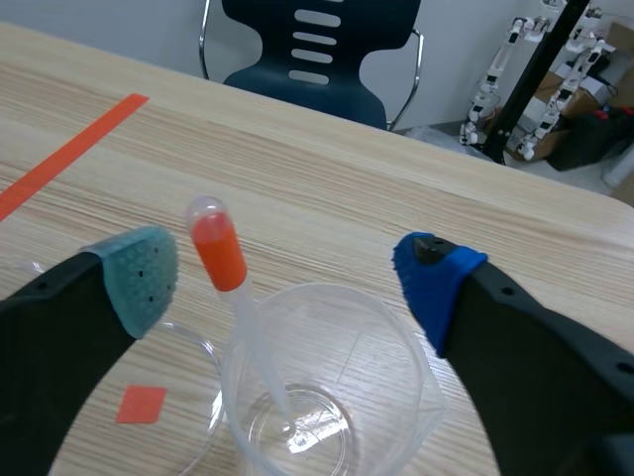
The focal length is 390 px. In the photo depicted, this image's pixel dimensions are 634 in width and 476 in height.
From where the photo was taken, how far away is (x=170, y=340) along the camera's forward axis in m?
0.231

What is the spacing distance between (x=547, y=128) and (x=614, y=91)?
50.4 cm

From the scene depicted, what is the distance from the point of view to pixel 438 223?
340 mm

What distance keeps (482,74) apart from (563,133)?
50.2 cm

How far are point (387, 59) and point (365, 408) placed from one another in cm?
134.8

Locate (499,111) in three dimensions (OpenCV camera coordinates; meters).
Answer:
(0.745, -0.525, 1.624)

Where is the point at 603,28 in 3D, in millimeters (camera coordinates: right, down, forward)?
(1230, -910, 1676)

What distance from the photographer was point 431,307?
0.357ft

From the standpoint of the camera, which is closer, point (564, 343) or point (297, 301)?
point (564, 343)

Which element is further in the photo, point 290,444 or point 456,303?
point 290,444

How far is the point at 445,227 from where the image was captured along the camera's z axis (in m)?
0.339

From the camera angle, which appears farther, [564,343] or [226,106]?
[226,106]

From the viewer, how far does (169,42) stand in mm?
983

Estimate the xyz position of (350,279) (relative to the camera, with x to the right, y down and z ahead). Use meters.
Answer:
(0.020, 0.031, 0.284)

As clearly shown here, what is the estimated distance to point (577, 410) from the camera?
0.219 feet

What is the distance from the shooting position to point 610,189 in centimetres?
179.2

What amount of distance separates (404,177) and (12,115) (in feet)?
1.177

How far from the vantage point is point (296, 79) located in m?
1.036

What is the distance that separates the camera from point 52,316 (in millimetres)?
81

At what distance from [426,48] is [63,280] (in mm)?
1523

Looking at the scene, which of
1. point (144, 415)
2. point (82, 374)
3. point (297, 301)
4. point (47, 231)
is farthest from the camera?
point (47, 231)

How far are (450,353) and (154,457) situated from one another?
0.165m

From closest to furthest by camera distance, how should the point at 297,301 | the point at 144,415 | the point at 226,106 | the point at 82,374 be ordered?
the point at 82,374 → the point at 297,301 → the point at 144,415 → the point at 226,106
